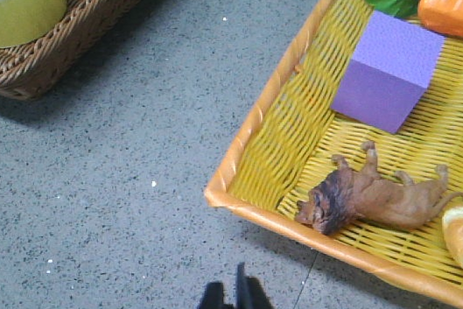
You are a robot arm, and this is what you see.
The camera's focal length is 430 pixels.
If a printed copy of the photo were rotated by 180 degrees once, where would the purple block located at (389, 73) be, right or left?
left

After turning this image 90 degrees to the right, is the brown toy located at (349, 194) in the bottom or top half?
bottom

